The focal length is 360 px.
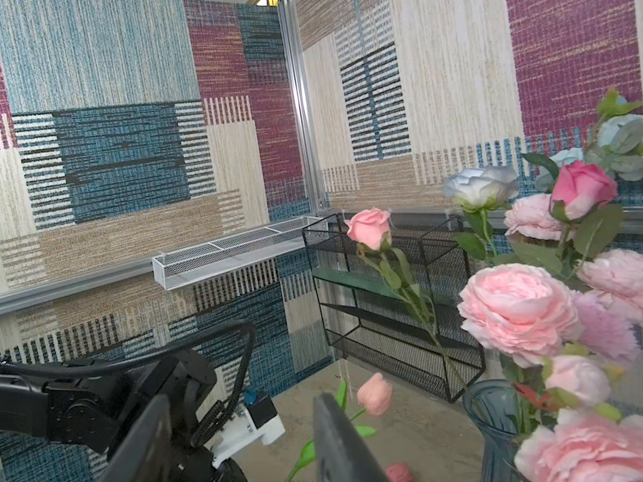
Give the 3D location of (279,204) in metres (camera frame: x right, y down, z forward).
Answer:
(-0.121, -0.093, 0.977)

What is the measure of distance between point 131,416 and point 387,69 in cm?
73.8

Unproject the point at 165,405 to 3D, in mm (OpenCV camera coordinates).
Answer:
(-41, 40, 91)

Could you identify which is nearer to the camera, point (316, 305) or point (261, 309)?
point (261, 309)

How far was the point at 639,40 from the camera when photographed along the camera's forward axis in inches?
20.85

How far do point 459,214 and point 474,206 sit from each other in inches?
7.44

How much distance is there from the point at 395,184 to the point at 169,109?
53.4 centimetres

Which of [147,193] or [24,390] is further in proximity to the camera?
[147,193]

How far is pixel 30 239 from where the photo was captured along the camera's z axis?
594 millimetres

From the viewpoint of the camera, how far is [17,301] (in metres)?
0.574

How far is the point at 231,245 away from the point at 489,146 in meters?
0.546

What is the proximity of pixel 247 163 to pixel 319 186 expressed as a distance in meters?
0.221

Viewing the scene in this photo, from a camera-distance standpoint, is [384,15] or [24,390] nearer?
[24,390]

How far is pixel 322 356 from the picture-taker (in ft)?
3.620

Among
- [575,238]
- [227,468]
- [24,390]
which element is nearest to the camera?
[24,390]

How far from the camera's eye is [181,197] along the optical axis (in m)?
0.794

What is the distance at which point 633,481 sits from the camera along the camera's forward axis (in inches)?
9.24

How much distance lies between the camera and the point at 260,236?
0.886 m

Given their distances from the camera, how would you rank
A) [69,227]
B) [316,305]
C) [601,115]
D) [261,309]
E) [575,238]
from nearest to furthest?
[575,238], [601,115], [69,227], [261,309], [316,305]

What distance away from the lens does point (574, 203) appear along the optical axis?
1.407ft

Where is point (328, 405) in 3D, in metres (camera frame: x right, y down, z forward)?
(0.001, 0.038, 0.095)

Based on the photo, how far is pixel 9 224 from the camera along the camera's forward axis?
1.864 ft

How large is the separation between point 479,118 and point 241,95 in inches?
20.70
